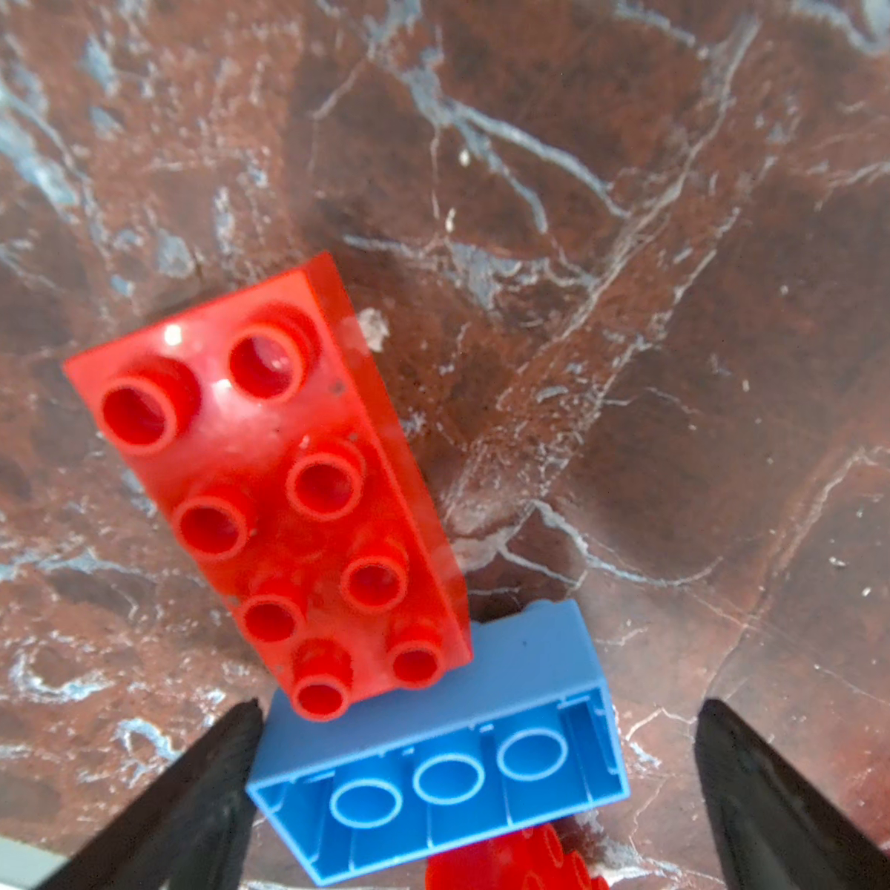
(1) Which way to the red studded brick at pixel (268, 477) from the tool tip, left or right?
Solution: Easy: left.
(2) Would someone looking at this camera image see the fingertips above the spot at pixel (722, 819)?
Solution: Yes.
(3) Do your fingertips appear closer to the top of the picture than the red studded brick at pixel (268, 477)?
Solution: No.
